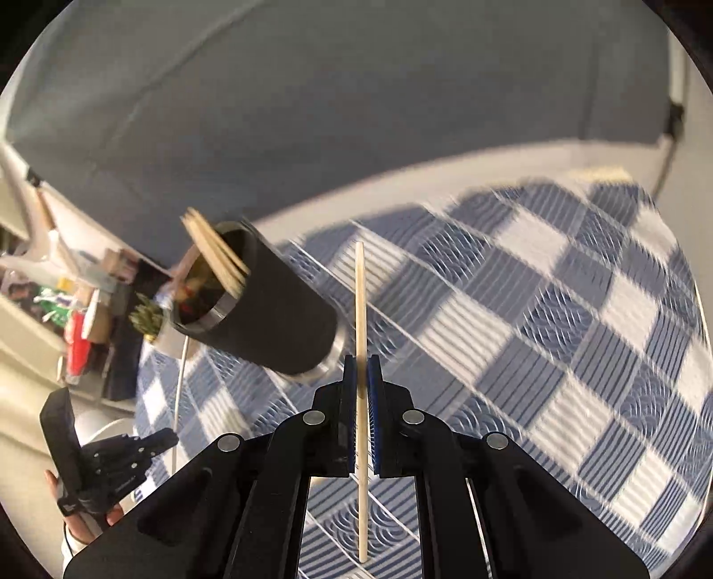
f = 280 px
What's the z-distance of the surface at (518, 285) from the camera, in mm? Digits only.

259

Find the distance between the surface at (584, 352) and the camera. Give it in mm. Digits only.

201

Please estimate how far the surface at (584, 352) lies from the surface at (238, 294). Give it in mm. Digits only.

318

Please tell me the depth of the surface at (472, 341) as seen from the camera. Give it in mm. Digits only.

256

From where this photo was taken, how far away is the surface at (307, 307), in mm? Digits only.

248

If you measured from the camera, would the surface at (307, 362) or the surface at (238, 294) be closer?

surface at (238, 294)

So is the surface at (434, 399) further from the camera than 500 millimeters, would you say?

no

how far the surface at (307, 362) from the surface at (434, 399)
Give it in mm. Digits only.

135

